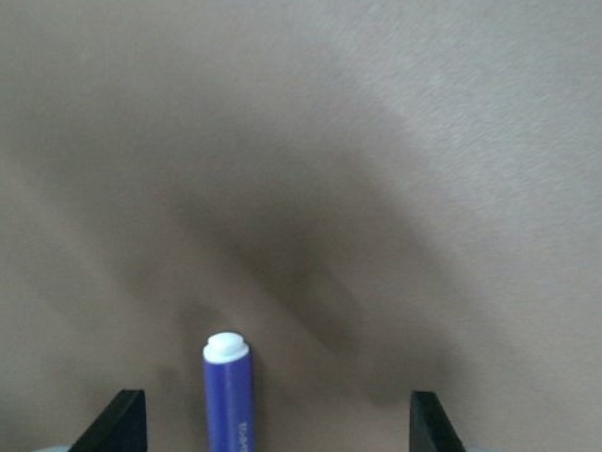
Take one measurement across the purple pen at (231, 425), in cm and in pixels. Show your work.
Real size ≈ 1.5 cm
Endpoints: (208, 427), (253, 425)
Apparent size = √((253 − 208)² + (427 − 425)²) = 45 px
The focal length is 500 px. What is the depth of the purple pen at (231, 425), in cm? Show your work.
Distance from the camera = focal length × real size / apparent size = 500 × 1.5 / 45 = 16.7 cm
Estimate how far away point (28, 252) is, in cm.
17.3
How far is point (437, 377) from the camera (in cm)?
16.5
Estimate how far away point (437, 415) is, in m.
0.134
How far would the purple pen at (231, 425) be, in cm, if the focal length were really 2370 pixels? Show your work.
Distance from the camera = focal length × real size / apparent size = 2370 × 1.5 / 45 = 79.0 cm
